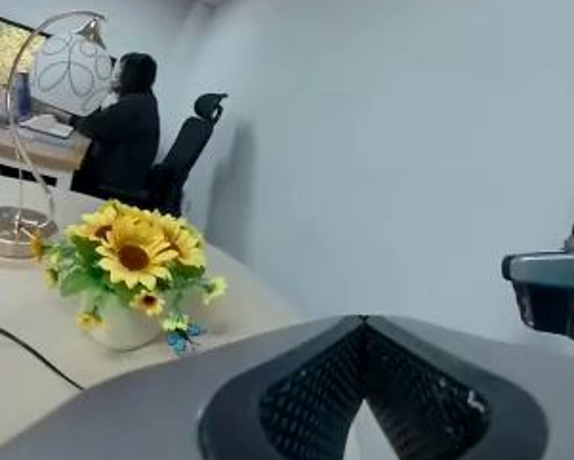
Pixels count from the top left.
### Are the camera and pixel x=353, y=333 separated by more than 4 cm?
yes

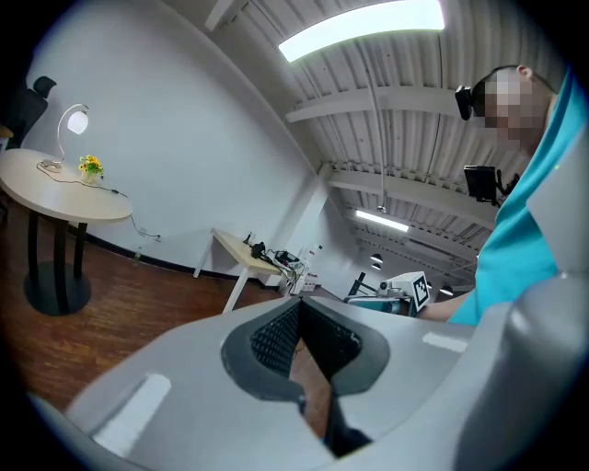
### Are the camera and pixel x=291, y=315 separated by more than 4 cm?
yes

